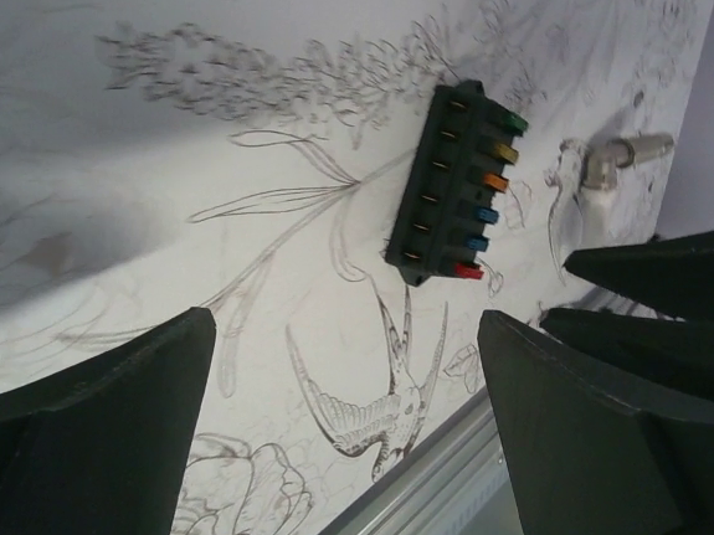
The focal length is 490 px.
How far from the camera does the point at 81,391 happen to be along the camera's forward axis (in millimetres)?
82

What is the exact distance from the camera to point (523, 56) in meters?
0.289

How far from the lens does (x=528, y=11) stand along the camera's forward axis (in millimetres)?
277

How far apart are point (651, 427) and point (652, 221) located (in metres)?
0.649

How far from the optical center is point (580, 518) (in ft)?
0.284

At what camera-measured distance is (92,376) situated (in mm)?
90

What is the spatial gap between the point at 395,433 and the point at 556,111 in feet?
0.819

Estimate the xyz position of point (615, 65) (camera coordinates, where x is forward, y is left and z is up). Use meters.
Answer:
(0.385, -0.206, 0.162)

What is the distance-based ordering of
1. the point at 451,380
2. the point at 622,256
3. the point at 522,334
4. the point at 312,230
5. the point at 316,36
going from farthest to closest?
the point at 451,380 → the point at 622,256 → the point at 312,230 → the point at 316,36 → the point at 522,334

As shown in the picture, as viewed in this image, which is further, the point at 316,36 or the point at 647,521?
the point at 316,36

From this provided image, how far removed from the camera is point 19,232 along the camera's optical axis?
13.6 centimetres

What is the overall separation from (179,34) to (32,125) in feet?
0.168

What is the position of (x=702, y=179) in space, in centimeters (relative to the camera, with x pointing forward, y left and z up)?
(61.8, -44.1, 11.3)

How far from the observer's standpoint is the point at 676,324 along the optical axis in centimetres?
19.5

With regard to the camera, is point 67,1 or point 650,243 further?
point 650,243

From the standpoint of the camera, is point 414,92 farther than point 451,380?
No

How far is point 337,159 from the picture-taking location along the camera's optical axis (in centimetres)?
21.2

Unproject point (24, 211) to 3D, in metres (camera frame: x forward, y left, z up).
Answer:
(0.135, 0.095, 0.016)

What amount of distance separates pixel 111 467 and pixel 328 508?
241mm

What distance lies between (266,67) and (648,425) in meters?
0.160

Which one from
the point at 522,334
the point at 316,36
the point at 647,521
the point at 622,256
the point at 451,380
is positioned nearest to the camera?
the point at 647,521

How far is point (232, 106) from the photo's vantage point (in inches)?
6.67
